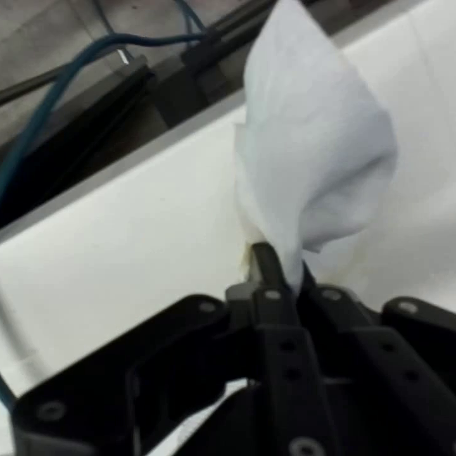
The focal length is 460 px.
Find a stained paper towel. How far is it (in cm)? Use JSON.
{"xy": [316, 144], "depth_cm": 14.6}
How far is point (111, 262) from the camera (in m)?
0.26
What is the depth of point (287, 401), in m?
0.08
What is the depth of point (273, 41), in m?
0.14
